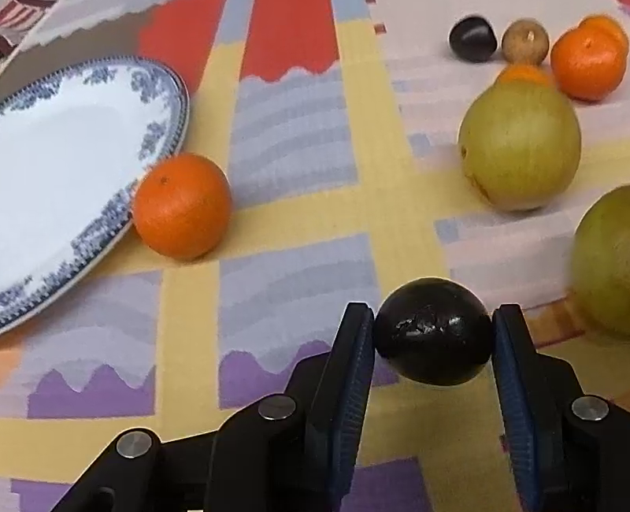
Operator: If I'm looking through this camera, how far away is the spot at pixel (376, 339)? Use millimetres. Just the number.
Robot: 119
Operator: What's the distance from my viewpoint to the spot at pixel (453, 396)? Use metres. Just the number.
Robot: 0.142
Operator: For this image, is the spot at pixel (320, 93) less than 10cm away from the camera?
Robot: No.
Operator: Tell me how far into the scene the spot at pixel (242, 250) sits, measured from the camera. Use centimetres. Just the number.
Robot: 19.2
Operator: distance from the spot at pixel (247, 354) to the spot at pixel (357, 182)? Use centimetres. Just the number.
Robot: 8.6
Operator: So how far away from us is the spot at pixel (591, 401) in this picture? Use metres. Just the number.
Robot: 0.074
